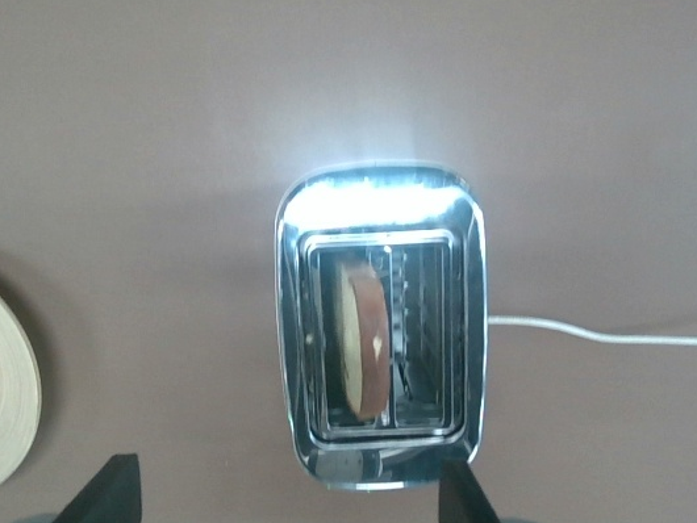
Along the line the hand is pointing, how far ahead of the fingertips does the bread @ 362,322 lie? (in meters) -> 0.163 meters
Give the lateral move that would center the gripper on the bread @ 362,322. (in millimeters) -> right 33 millimeters
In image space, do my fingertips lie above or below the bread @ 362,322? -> below
